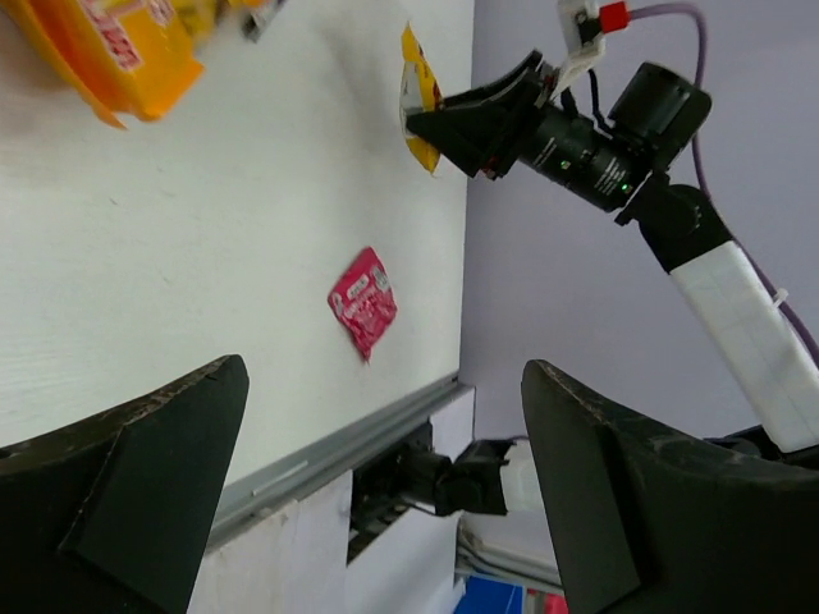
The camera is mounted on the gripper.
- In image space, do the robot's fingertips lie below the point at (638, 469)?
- No.
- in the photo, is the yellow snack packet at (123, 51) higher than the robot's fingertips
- Yes.
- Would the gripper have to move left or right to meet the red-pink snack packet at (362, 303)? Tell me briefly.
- Hmm, left.
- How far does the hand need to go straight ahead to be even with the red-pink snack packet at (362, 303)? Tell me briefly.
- About 9.8 inches, forward only.
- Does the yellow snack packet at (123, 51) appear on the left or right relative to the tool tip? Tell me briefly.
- Easy: left.
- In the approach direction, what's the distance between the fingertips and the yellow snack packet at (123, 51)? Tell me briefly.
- Roughly 5.3 inches.
